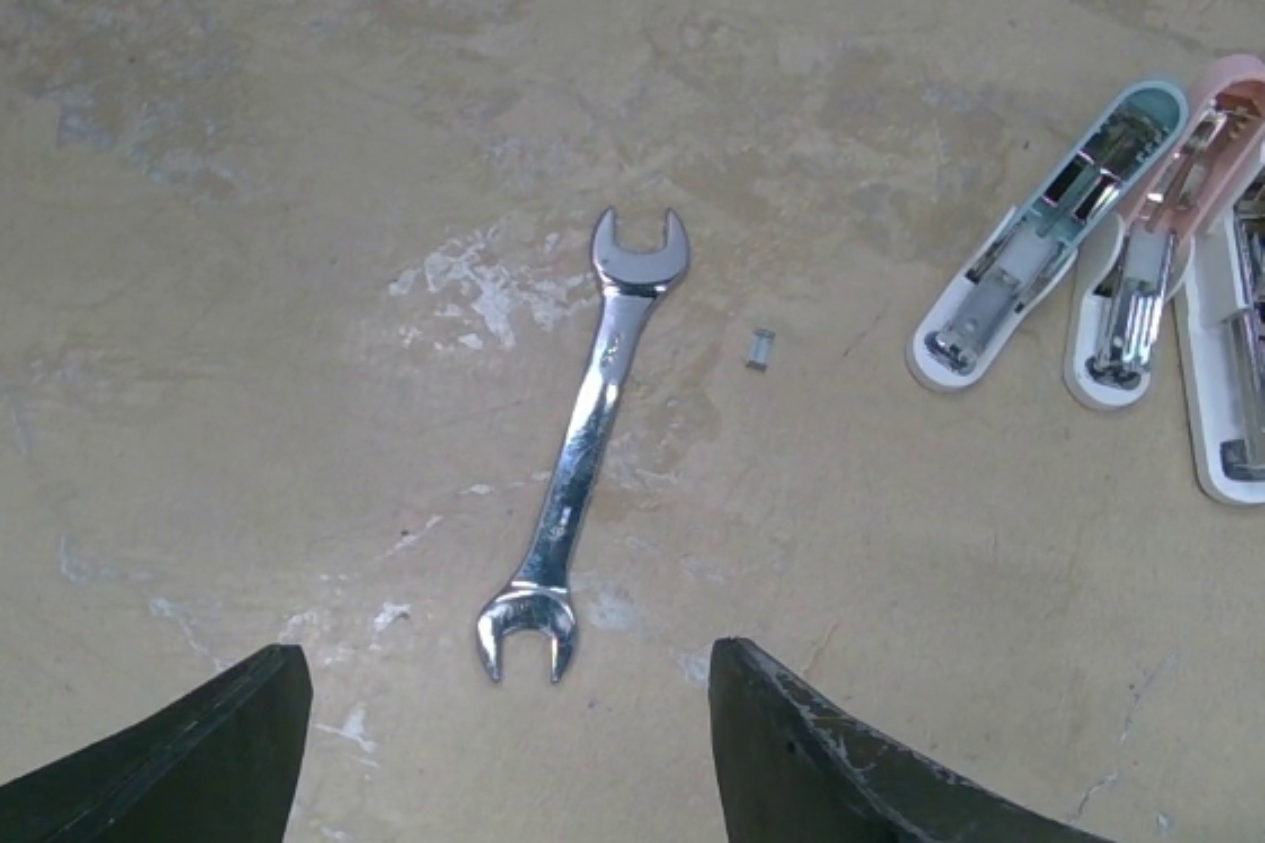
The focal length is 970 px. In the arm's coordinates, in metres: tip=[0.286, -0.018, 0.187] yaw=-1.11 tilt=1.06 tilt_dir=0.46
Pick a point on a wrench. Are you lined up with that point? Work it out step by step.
Wrench: at (528, 605)
Where the gripper would land, going straight down: (526, 692)
Offset right in the picture ≈ -0.001 m
Offset up in the picture ≈ 0.028 m
Picture right, in the arm's axes = (cos(yaw), sin(yaw)) = (cos(-1.11), sin(-1.11)) = (0.445, -0.896)
Picture up, in the arm's axes = (-sin(yaw), cos(yaw)) = (0.896, 0.445)
Move = offset right × picture right + offset up × picture up = -0.001 × (0.445, -0.896) + 0.028 × (0.896, 0.445) = (0.025, 0.013) m
New position = tip + move = (0.286, -0.018) + (0.025, 0.013) = (0.311, -0.005) m
Length of the move = √(0.025² + 0.013²) = 0.028 m
Lined up (within 0.02 m)? 0.028 ≥ 0.02, so no
